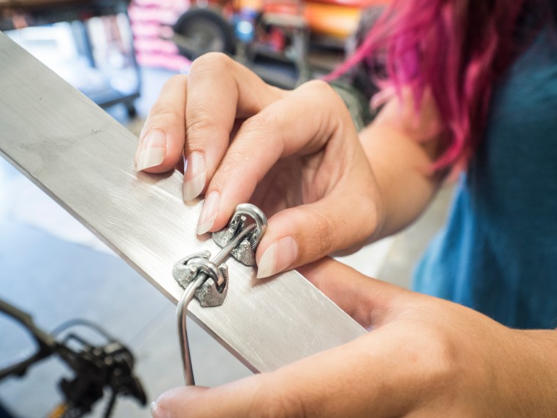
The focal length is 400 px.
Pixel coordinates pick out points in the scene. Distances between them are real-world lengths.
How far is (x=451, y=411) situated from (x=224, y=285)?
17cm

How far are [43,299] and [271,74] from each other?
1576 millimetres

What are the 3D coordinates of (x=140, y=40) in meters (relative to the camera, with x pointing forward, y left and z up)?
(3.39, 1.16, 1.42)

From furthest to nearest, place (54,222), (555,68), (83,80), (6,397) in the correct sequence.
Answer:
(83,80) > (54,222) > (6,397) > (555,68)

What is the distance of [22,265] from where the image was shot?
1.40 meters

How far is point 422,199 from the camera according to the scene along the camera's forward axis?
1.99 feet

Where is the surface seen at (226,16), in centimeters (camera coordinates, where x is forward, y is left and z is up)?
(251, 33, 122)

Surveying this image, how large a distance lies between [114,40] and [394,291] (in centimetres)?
338

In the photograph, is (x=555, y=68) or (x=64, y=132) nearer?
(x=64, y=132)

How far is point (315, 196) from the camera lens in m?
0.43

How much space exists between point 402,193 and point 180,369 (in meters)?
0.91

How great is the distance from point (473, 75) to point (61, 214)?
161 centimetres

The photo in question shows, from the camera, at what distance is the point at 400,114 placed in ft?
2.04

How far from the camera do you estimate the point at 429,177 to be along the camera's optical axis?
624 millimetres

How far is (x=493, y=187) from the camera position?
57 centimetres

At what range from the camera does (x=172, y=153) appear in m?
0.31

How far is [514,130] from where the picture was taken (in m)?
0.52

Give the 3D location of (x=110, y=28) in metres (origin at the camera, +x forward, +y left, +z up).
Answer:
(3.07, 1.28, 1.38)

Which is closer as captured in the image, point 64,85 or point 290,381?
point 290,381

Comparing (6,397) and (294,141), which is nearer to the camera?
(294,141)

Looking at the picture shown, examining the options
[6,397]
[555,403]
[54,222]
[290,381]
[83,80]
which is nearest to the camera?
[290,381]

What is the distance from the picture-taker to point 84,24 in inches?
91.1

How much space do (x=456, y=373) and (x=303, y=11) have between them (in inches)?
116
